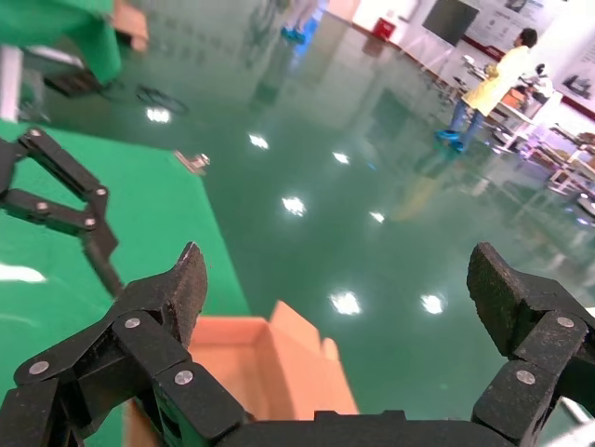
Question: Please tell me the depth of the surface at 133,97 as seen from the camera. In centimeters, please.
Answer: approx. 269.5 centimeters

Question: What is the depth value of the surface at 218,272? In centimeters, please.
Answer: approx. 68.1 centimeters

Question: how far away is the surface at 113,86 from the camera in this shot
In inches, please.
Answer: approx. 105.7 inches

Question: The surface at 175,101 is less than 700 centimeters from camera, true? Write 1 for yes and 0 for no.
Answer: 1

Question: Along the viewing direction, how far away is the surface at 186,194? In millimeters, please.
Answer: approx. 797 millimeters

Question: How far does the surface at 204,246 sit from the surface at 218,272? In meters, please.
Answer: approx. 0.061 meters

